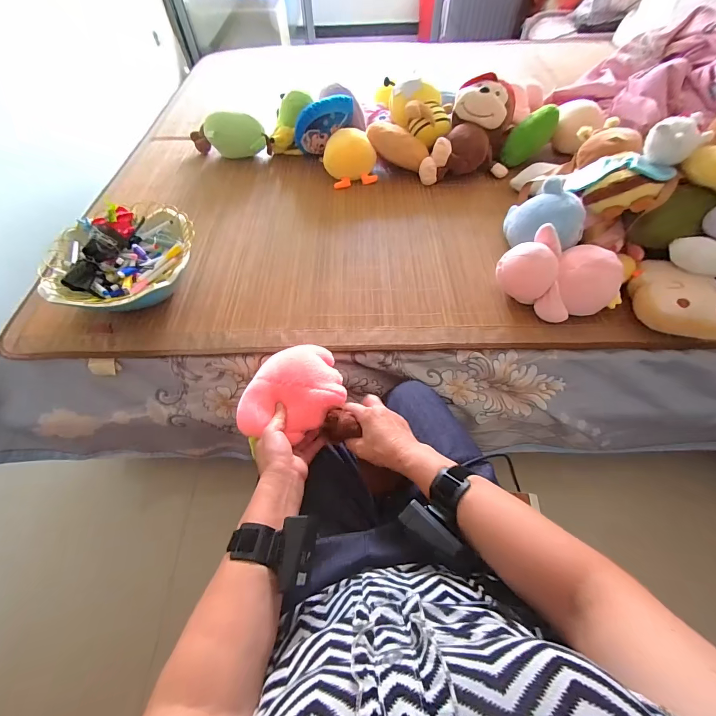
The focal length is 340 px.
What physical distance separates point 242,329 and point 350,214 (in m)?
0.444

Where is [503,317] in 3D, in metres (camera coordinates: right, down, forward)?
(0.299, -0.084, 0.697)

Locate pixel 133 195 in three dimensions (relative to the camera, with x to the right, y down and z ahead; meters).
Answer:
(-0.641, -0.464, 0.969)

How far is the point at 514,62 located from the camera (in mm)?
1440

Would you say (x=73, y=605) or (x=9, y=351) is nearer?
(x=9, y=351)

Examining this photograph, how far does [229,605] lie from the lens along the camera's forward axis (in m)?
0.317

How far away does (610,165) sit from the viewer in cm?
67.5

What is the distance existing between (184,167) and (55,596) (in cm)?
142.1

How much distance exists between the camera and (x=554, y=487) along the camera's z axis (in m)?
1.553

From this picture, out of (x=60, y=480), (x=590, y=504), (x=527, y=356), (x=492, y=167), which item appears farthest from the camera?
(x=590, y=504)

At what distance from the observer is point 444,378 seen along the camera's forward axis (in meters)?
0.685

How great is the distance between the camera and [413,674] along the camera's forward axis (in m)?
0.183

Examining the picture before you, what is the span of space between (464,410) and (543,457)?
1.147 meters

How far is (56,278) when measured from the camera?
2.204 ft

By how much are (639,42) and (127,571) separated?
2.515 m

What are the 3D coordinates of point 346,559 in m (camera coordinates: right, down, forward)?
(-0.014, 0.236, 0.397)

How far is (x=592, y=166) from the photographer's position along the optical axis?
715 mm

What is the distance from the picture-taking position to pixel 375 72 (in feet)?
4.978

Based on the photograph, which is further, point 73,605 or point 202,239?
point 73,605

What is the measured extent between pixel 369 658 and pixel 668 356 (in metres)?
0.777

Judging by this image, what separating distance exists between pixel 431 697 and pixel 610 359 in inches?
28.02

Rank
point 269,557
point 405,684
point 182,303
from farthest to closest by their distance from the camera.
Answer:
1. point 182,303
2. point 269,557
3. point 405,684

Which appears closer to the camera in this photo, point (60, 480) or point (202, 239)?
point (202, 239)
